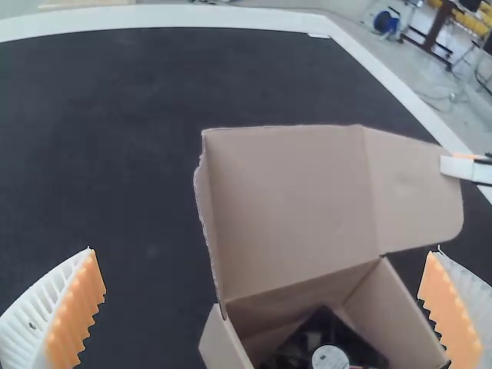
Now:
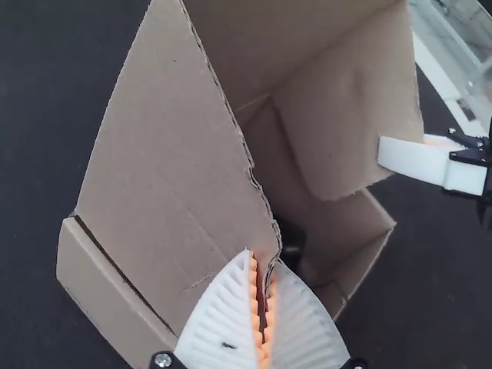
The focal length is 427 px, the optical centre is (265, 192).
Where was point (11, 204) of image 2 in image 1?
[179, 347]
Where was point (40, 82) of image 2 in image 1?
[183, 247]
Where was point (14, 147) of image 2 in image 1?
[173, 302]
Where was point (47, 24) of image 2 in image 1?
[174, 192]
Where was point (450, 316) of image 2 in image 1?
out of view
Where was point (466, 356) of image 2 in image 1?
out of view
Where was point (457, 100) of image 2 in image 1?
out of view
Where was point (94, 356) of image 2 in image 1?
out of view
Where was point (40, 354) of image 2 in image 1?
out of view
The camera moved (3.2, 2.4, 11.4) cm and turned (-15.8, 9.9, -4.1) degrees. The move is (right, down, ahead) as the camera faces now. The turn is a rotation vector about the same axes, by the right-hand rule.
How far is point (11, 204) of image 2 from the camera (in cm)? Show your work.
In image 1: (179, 347)
Lens distortion: too large to triangulate
Estimated depth: about 25.0 cm
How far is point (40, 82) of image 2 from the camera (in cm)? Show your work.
In image 1: (183, 247)
Lens distortion: too large to triangulate
Estimated depth: about 30.6 cm
